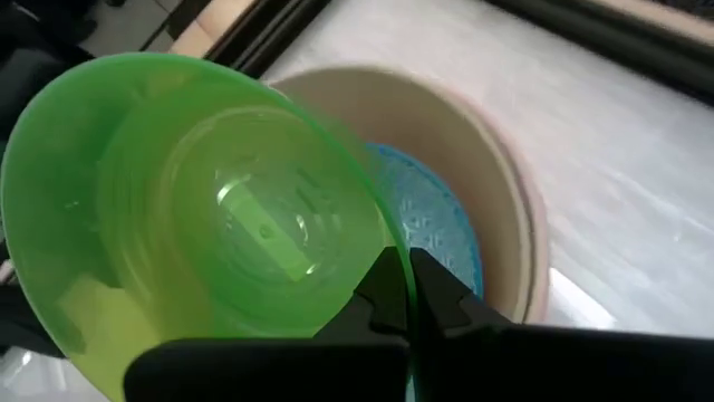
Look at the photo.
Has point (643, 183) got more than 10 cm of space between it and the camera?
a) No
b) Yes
b
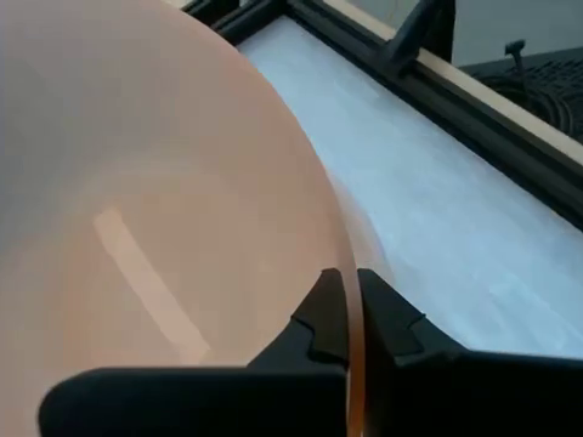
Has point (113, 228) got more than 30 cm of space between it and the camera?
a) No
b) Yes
a
